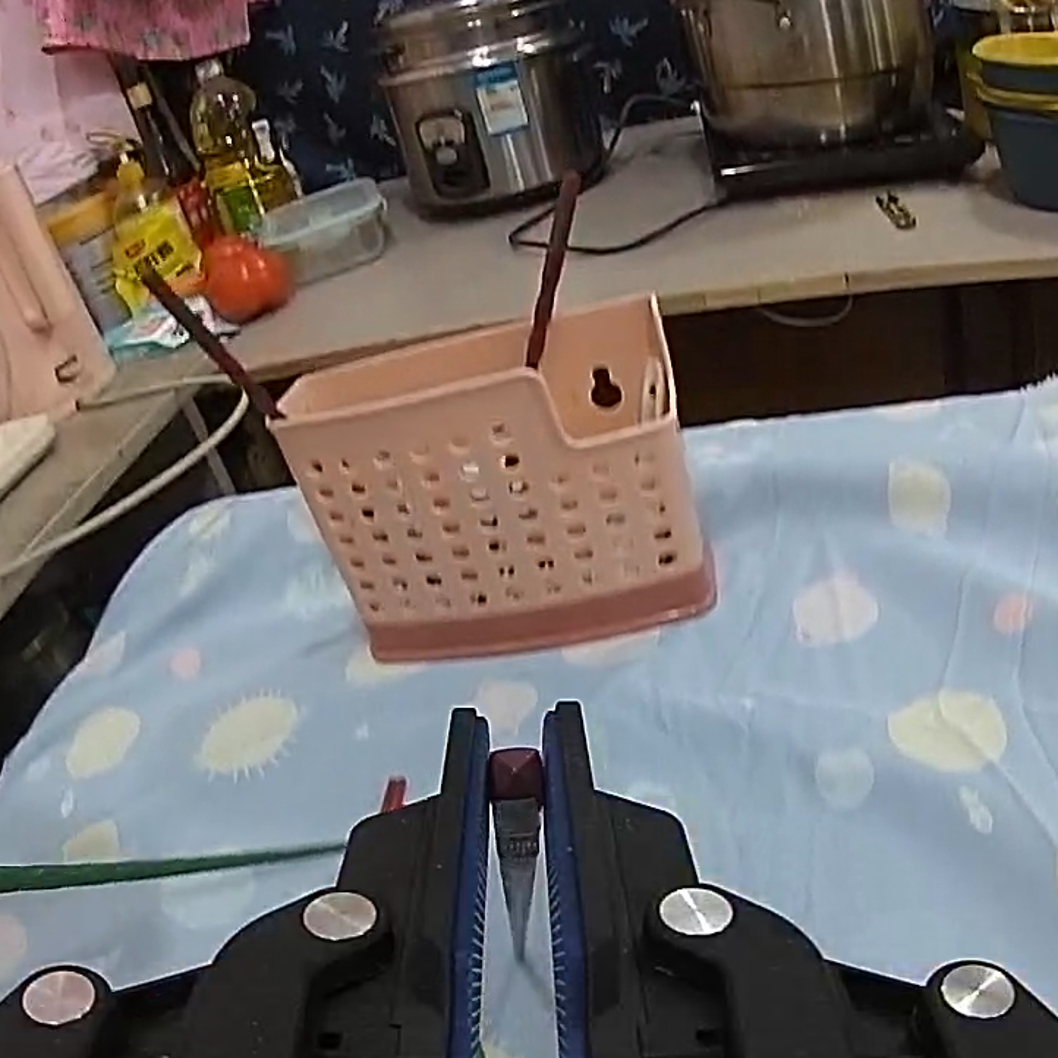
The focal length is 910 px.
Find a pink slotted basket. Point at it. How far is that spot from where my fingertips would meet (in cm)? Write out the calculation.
Where the fingertips would meet: at (527, 765), depth ≈ 12.9 cm
Pink slotted basket: at (493, 504), depth ≈ 41.7 cm
Forward = object depth - fingertip depth = 41.7 - 12.9 = 28.8 cm
Right of the fingertips ≈ -1.3 cm
Down from the fingertips ≈ -4.1 cm
Straight-line distance = √(forward² + right² + down²) = √(28.8² + (-1.3)² + (-4.1)²) = 29.1 cm
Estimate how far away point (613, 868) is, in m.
0.09
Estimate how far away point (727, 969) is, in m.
0.07
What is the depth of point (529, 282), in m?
0.81
